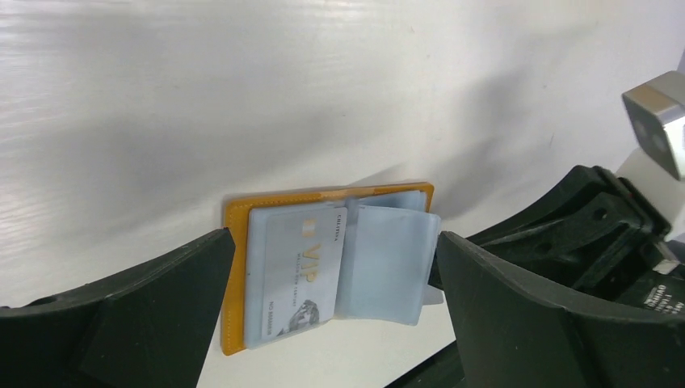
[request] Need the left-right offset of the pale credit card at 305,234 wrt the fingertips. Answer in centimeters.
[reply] Probably 2.2 cm to the left.
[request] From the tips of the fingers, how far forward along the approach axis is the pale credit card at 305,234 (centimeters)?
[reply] The pale credit card at 305,234: 3.9 cm.
